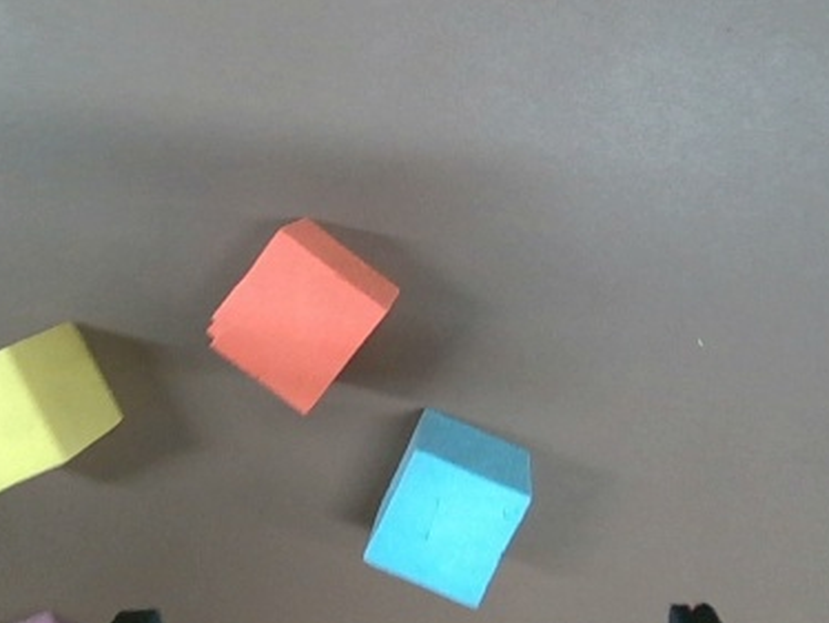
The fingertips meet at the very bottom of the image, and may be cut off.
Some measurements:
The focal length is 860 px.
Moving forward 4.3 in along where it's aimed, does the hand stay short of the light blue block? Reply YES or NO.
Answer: YES.
